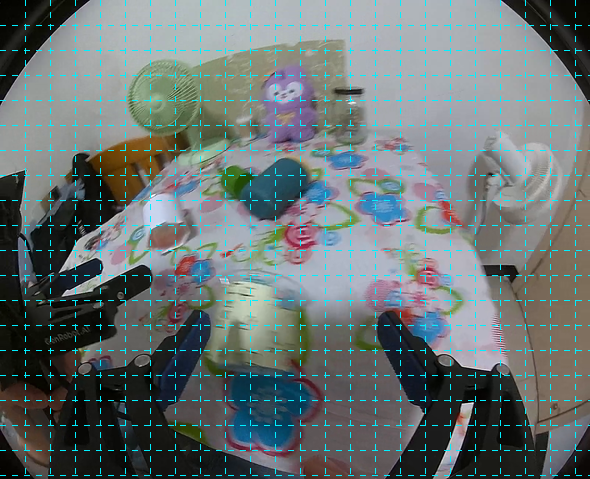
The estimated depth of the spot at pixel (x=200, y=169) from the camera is 52.3 cm.
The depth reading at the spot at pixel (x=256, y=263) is 27.2 cm.
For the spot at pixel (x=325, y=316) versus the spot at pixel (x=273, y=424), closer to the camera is the spot at pixel (x=273, y=424).
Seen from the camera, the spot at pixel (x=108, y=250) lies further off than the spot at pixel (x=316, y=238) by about 6.5 cm.
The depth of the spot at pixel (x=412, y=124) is 53.4 cm.
